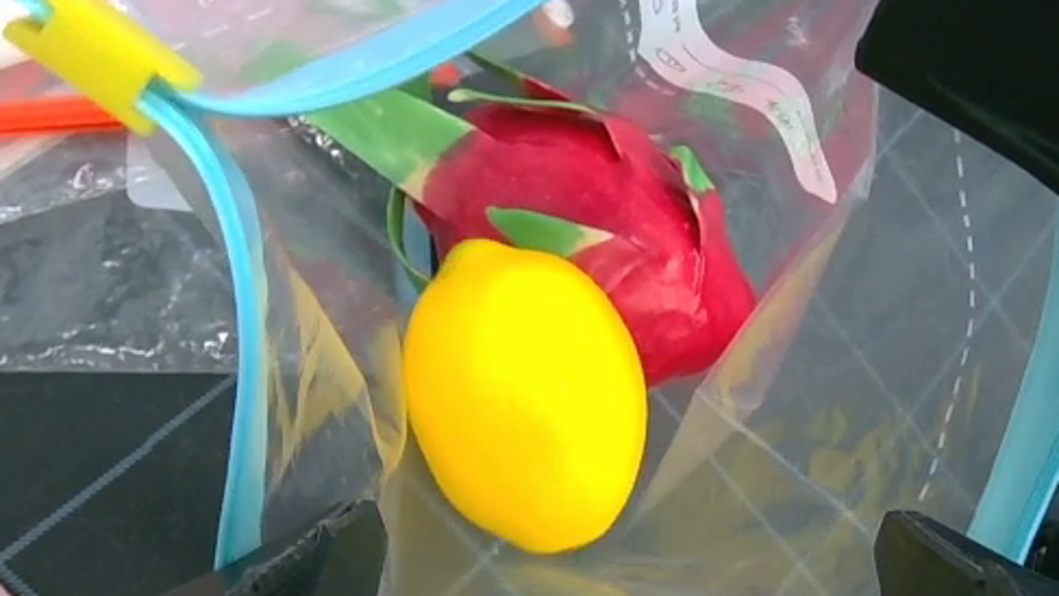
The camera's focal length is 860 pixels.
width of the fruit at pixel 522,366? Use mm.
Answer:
Around 72 millimetres across.
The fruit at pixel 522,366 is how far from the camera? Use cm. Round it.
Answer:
The camera is 24 centimetres from the fruit at pixel 522,366.
